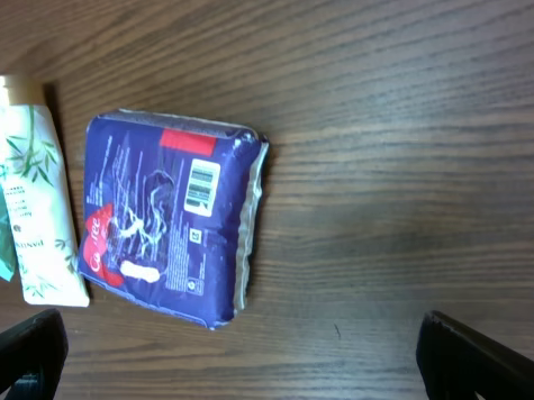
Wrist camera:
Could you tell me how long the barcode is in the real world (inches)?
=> Maybe 1.3 in.
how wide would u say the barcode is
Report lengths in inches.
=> That'd be about 0.7 in.
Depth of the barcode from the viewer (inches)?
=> It's about 8.9 in away.
